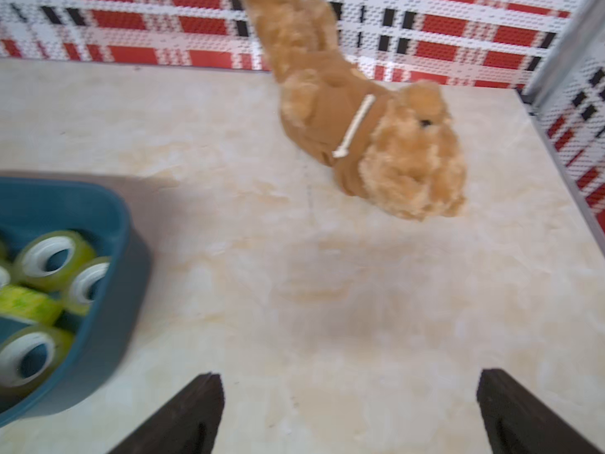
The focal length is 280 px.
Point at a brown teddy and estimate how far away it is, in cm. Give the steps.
Location: (382, 135)
Edges: (261, 41), (462, 191)
Size in pixels = √((462 - 261)² + (191 - 41)²) = 251 px
Real size ≈ 24.9 cm
Depth = focal length × real size / size in pixels = 280 × 24.9 / 251 = 27.8 cm
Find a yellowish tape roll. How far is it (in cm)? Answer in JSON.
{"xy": [77, 295], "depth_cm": 24.1}
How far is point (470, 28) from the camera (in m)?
0.43
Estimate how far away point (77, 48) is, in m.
0.42
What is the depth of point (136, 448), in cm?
6.4
